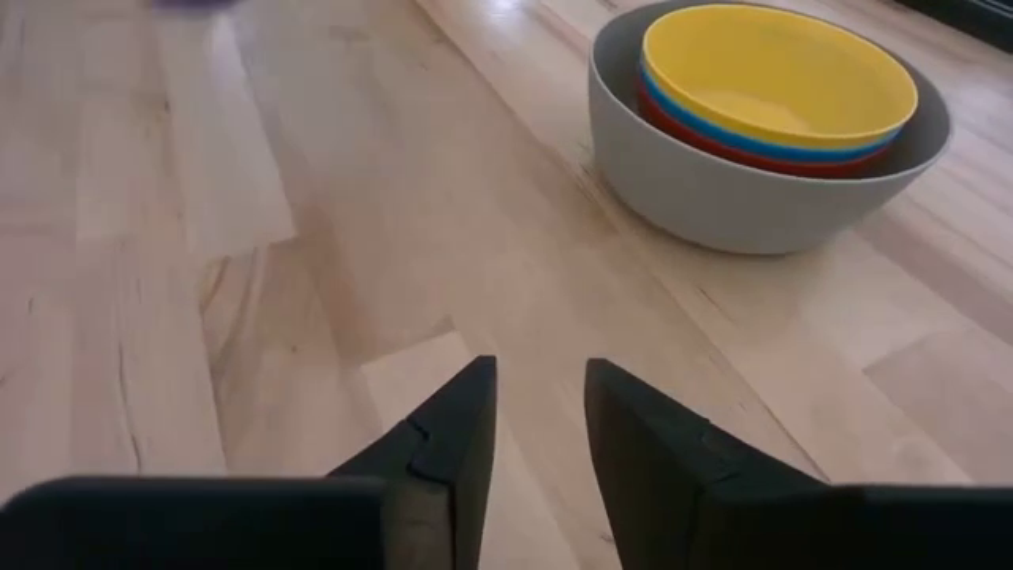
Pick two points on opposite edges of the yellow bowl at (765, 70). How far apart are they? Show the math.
Real size ≈ 11.5 cm
Edge pixels: (643, 43), (913, 110)
Apparent size = sqrt((913 - 643)^2 + (110 - 43)^2) = 278 px
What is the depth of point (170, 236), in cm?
24.3
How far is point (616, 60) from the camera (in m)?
0.26
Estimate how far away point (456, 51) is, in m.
0.36
